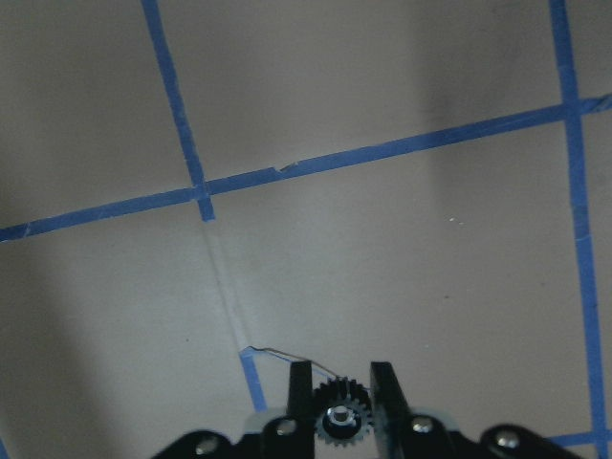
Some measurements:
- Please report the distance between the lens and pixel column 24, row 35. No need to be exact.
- Its depth is about 29 cm.
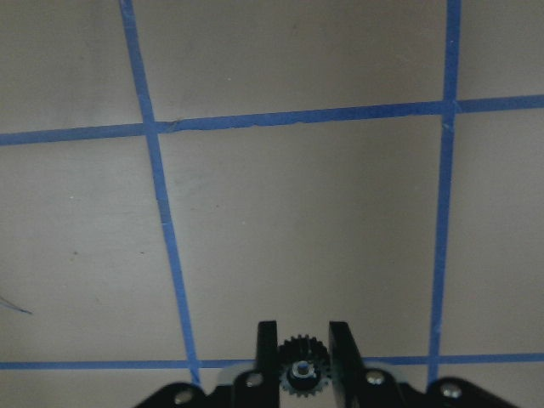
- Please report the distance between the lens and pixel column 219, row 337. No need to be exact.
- Its depth is about 39 cm.
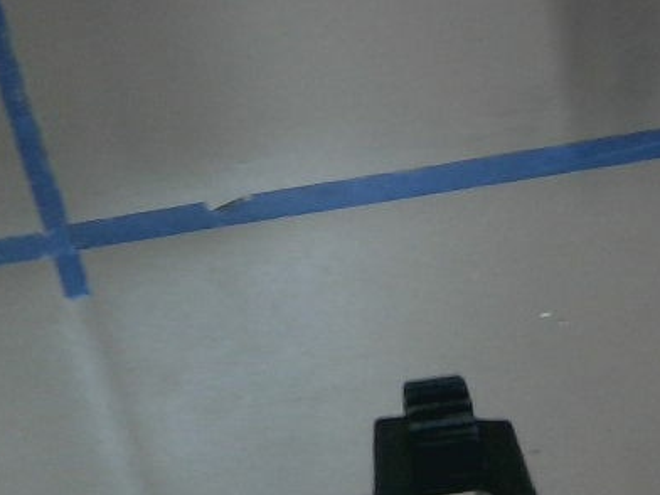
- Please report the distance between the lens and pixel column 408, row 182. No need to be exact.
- Its depth is about 26 cm.
